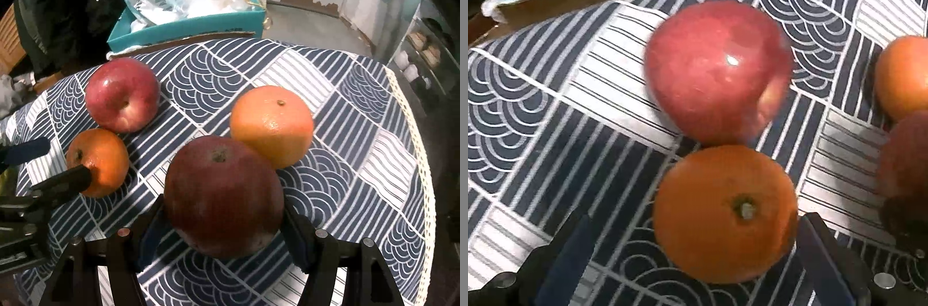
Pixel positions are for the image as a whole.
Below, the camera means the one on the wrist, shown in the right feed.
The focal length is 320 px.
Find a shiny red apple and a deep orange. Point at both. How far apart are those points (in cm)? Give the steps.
Shiny red apple: pixel (717, 71), depth: about 12.6 cm
Deep orange: pixel (725, 214), depth: about 11.6 cm
Offset in the image plane: about 5.5 cm
Depth offset = 12.6 - 11.6 = 1.0 cm
Distance = sqrt(offset in the image plane^2 + depth offset^2) = sqrt(5.5^2 + 1.0^2) = 5.6 cm
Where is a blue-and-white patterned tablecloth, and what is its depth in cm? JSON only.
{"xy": [488, 112], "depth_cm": 16.6}
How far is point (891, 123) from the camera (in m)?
0.191
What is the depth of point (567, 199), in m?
0.160
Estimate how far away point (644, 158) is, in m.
0.174
